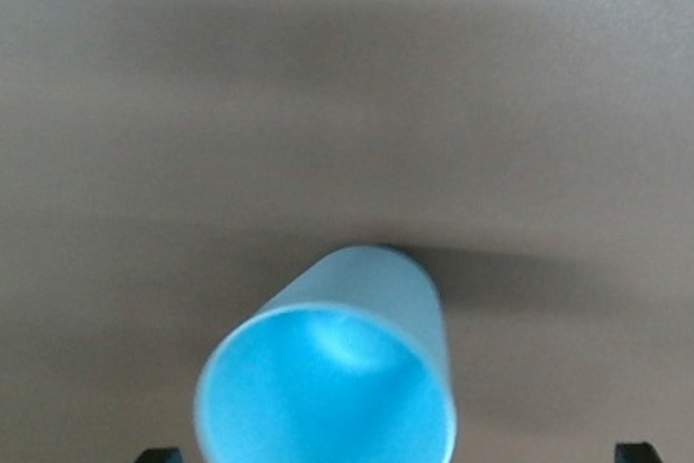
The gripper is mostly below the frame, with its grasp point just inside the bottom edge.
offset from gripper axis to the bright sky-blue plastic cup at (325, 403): 36 millimetres to the left; 35 millimetres down.
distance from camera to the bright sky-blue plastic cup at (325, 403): 277 millimetres.
